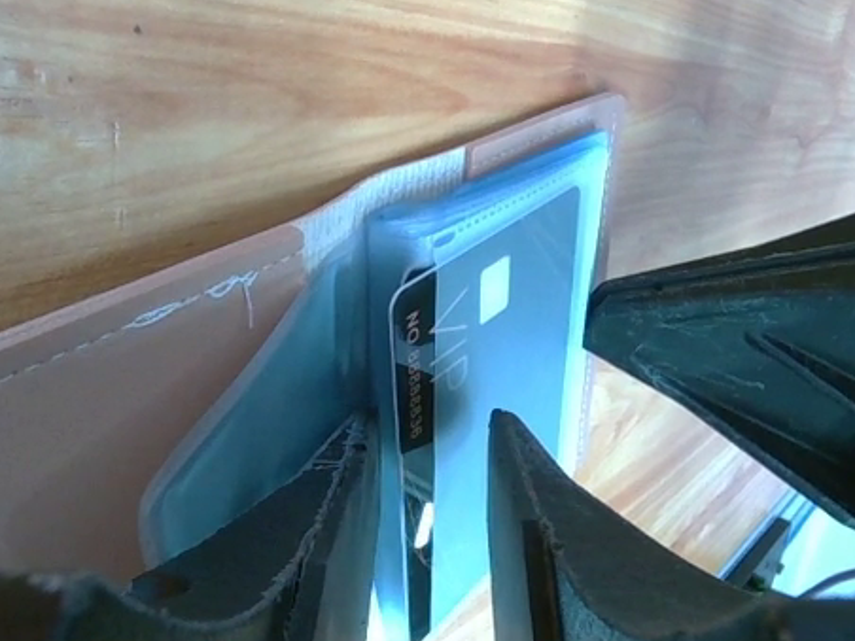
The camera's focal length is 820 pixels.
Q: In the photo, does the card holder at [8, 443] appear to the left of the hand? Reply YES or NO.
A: YES
